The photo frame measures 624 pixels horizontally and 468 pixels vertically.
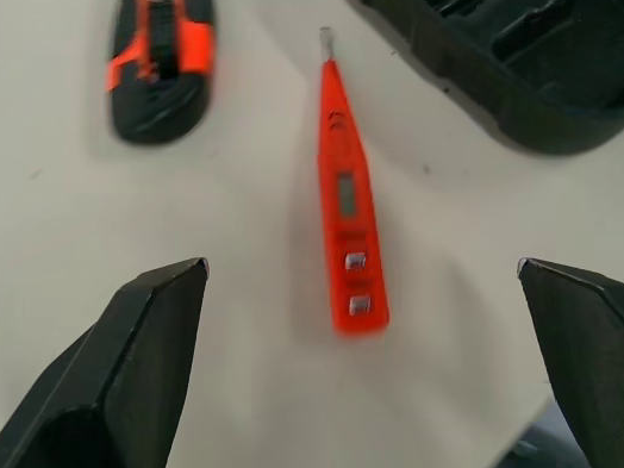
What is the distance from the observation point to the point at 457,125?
0.546 feet

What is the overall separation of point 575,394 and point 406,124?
0.111 meters

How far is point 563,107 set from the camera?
14.4cm

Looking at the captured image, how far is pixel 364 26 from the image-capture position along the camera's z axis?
184mm

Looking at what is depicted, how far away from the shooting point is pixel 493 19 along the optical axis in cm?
16.3

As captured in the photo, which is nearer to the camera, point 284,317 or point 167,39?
point 284,317

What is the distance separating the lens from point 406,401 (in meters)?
0.137

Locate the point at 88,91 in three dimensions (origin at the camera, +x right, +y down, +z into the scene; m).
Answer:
(-0.084, -0.054, 0.180)

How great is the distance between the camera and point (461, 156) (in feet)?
0.533

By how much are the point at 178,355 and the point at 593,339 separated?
7.1 centimetres

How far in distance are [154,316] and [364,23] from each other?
153 mm

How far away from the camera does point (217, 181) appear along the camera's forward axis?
0.543 feet

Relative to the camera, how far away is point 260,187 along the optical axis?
16.3 cm

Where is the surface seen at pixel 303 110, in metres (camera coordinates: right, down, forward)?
(-0.003, -0.045, 0.173)

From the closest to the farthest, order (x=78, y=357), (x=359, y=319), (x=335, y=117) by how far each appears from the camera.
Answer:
(x=78, y=357)
(x=359, y=319)
(x=335, y=117)

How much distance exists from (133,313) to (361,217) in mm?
90

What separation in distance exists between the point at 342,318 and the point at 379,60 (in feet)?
0.326

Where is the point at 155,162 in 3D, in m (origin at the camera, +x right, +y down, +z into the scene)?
(-0.055, -0.025, 0.169)

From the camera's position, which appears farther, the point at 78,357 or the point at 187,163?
the point at 187,163

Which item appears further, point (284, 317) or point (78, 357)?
point (284, 317)

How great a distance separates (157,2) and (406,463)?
0.187 m

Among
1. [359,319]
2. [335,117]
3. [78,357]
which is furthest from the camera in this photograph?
[335,117]

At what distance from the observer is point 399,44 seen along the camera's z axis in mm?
180
